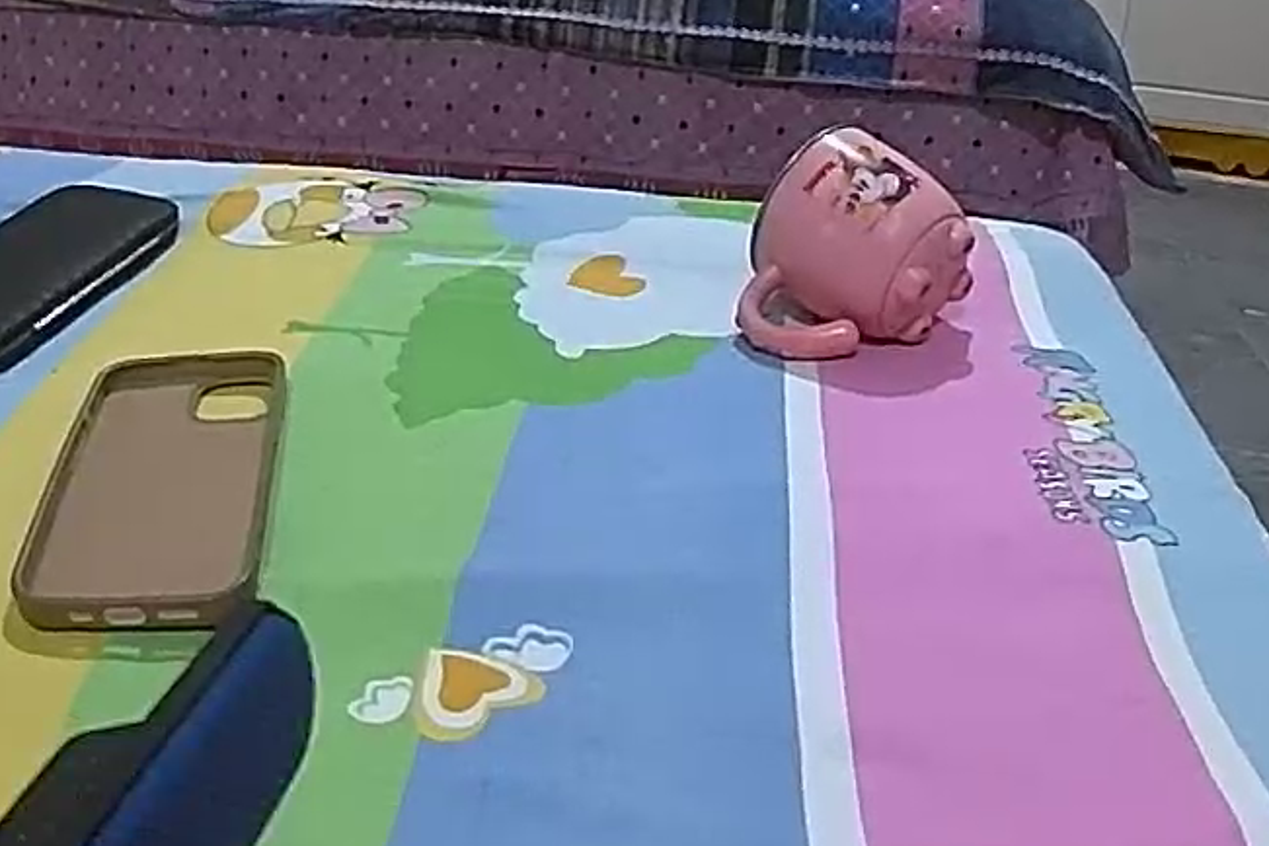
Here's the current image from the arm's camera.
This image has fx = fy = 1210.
The pink mug narrower than 200 millimetres? Answer: Yep
To end up at the striped cartoon cloth @ (638, 728), does the pink mug have to move farther from the camera or closer to it? Answer: Closer
Direction in the image for moving the striped cartoon cloth @ (638, 728) to the black wallet-like case @ (28, 273)? Answer up or down. Answer: Up
Should the brown phone case @ (160, 484) go down or up in the frame in order to reach the striped cartoon cloth @ (638, 728)? Answer: Down
Quick one: in the image, is the black wallet-like case @ (28, 273) right of the striped cartoon cloth @ (638, 728) or left of it? Answer: Left
To bring the brown phone case @ (160, 484) to the pink mug, is the motion to the right or to the left in the image? Answer: Right
In the photo, compared with the pink mug, is the striped cartoon cloth @ (638, 728) down or up? Answer: Down
